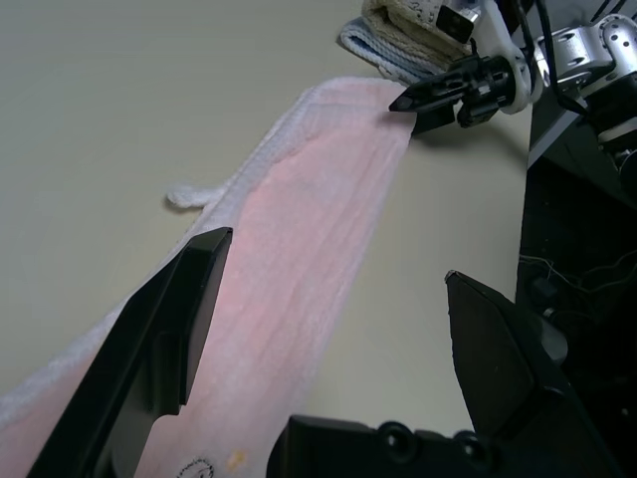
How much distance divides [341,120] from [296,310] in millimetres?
181

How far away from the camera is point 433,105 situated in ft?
1.105

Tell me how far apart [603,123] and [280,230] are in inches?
12.60

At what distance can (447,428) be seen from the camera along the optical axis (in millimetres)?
218

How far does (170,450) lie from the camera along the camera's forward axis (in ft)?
0.597

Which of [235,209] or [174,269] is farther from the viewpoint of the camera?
[235,209]

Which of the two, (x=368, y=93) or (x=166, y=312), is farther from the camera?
(x=368, y=93)

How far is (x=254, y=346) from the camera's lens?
21.6 centimetres

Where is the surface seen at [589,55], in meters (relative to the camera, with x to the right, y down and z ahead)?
(0.232, -0.159, 0.333)

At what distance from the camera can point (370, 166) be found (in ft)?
1.054

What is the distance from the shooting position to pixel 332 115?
33.9 cm

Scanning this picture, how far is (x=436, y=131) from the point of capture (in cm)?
38.7

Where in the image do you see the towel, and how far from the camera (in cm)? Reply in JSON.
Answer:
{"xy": [299, 198], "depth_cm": 28.4}

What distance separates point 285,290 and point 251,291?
21 millimetres

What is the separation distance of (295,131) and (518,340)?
0.839 ft

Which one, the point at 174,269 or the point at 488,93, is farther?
the point at 488,93

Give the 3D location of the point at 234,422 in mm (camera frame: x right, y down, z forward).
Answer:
(-41, 89, 192)

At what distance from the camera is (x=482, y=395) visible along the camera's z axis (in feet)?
0.315
